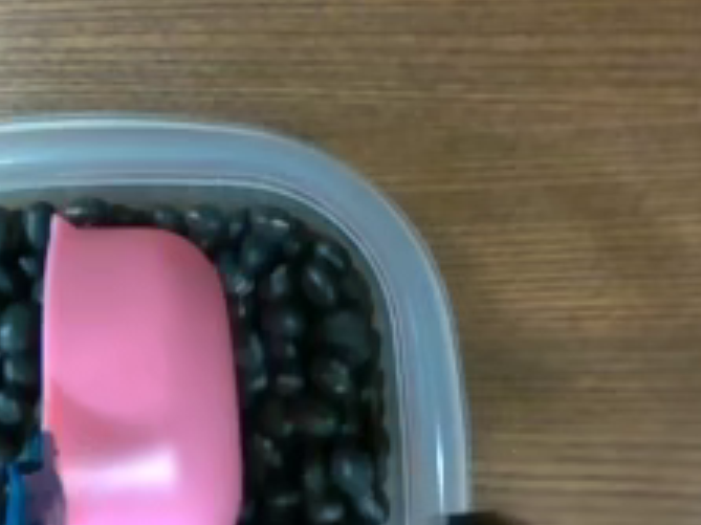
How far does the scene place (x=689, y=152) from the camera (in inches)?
10.02

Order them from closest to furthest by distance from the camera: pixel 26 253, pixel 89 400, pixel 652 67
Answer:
pixel 89 400 < pixel 26 253 < pixel 652 67

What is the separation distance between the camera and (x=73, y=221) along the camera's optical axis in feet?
0.69

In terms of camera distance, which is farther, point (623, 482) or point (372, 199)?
point (623, 482)

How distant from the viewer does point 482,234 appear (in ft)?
0.84

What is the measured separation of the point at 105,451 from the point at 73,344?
20mm

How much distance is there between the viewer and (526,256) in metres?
0.26

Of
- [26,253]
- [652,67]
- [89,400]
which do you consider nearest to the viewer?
[89,400]

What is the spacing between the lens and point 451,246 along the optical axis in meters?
0.26

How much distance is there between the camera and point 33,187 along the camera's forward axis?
0.645 feet

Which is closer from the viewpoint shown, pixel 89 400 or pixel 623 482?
pixel 89 400

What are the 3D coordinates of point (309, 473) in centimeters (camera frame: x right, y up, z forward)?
(-0.9, -4.3, 21.6)

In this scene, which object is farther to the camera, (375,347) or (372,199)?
(375,347)

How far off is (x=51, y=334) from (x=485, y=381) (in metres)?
0.11

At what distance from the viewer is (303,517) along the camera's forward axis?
0.709 feet

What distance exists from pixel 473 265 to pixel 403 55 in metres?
0.06

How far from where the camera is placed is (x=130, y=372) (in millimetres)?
185

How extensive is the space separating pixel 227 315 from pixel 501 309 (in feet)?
0.25

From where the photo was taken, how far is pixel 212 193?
0.21 meters

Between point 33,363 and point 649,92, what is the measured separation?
0.16 metres

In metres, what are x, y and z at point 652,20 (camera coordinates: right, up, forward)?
(0.072, 0.059, 0.254)

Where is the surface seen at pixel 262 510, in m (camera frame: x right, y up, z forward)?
(-0.019, -0.051, 0.214)

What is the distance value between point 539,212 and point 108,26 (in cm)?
12.0
